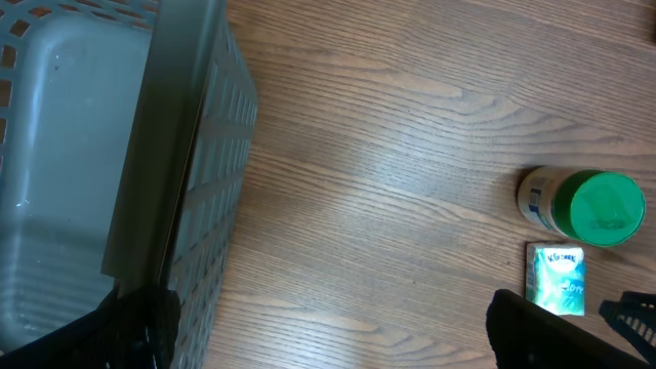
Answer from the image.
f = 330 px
- In cm, what are the coordinates of the bottle in a camera-aligned frame (x right, y down, z forward) whose origin is the gripper's fingertip point?
= (22.2, -1.8, 19.0)
